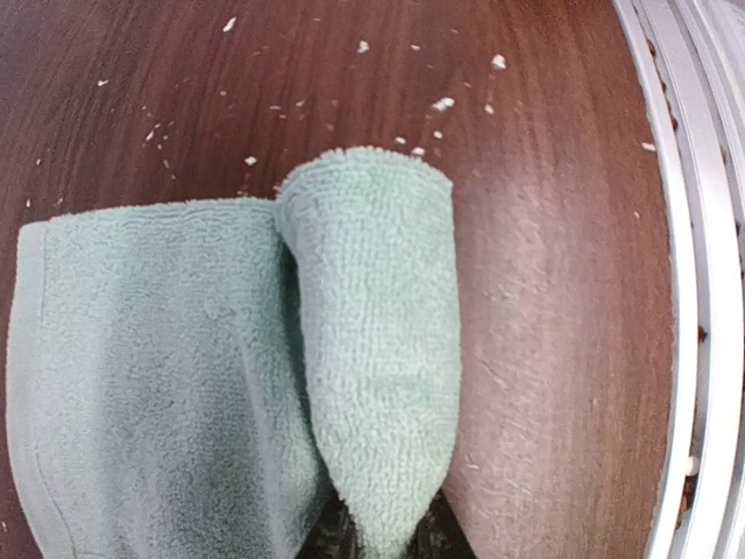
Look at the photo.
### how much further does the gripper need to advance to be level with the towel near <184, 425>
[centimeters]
1.5

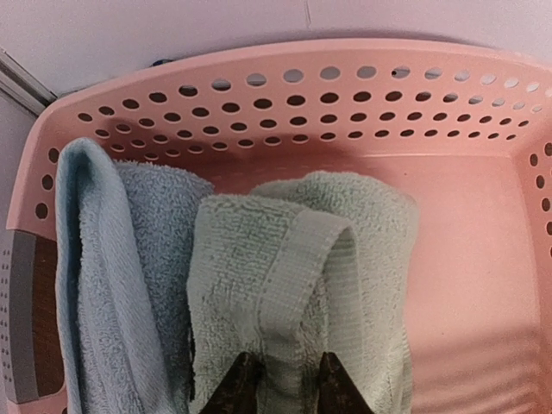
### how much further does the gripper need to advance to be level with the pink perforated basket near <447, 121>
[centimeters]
7.6

